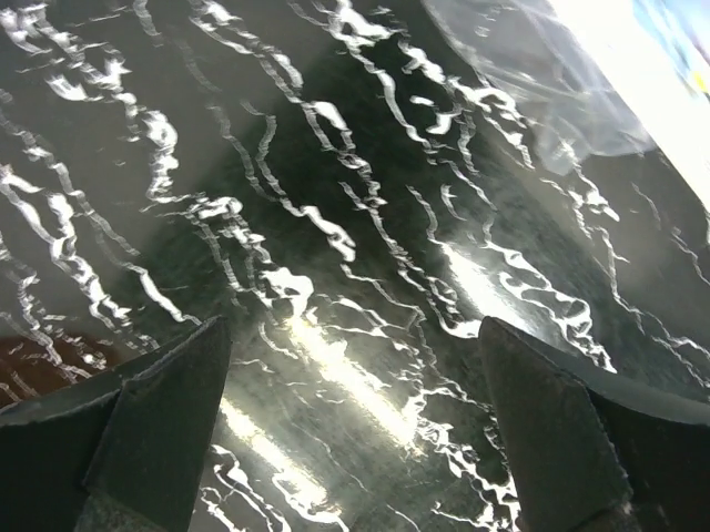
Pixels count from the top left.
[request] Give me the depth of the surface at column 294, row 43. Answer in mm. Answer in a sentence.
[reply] The distance from the camera to the surface at column 294, row 43 is 295 millimetres.
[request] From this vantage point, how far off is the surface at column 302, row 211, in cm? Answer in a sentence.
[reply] The range from the camera to the surface at column 302, row 211 is 32.3 centimetres.
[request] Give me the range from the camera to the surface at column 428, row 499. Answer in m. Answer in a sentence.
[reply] Relative to the camera, the surface at column 428, row 499 sits at a depth of 0.376 metres.
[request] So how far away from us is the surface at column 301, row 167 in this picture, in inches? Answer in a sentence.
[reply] From where the picture was taken, the surface at column 301, row 167 is about 12.4 inches away.
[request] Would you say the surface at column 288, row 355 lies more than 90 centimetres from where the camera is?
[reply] no
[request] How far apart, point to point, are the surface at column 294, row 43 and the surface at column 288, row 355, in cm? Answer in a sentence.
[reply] The real-world distance between the surface at column 294, row 43 and the surface at column 288, row 355 is approximately 23.2 centimetres.
